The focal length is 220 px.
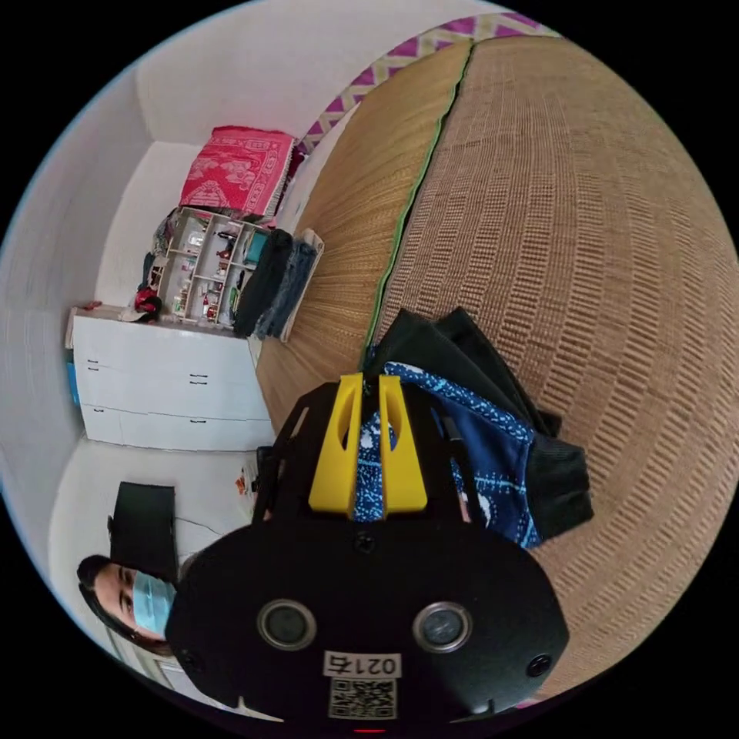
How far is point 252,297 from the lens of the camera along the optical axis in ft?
2.510

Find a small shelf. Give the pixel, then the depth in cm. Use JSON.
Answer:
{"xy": [205, 269], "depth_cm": 240.2}

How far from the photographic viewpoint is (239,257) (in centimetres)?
255.9

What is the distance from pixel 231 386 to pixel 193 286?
1626 millimetres

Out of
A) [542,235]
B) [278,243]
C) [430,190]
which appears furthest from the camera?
[278,243]

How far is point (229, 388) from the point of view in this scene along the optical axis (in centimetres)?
265.0

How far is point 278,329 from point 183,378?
244.4 cm

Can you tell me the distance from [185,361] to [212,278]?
125.9 centimetres

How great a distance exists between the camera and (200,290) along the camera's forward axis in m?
2.494

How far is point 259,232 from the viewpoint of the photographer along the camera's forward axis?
249.2 centimetres

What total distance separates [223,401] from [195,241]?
240.0cm

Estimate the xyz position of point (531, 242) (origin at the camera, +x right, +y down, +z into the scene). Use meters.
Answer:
(0.233, -0.194, 0.227)

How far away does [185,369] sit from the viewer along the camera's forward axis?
2200 mm

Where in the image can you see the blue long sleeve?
[492, 454]

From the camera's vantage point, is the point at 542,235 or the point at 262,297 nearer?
the point at 542,235

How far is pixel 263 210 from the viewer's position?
6.855 ft

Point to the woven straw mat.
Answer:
(585,231)

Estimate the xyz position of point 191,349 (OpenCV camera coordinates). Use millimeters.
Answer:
(-2291, -344, 2189)

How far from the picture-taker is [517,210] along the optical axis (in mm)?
237

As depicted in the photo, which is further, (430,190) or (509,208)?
(430,190)
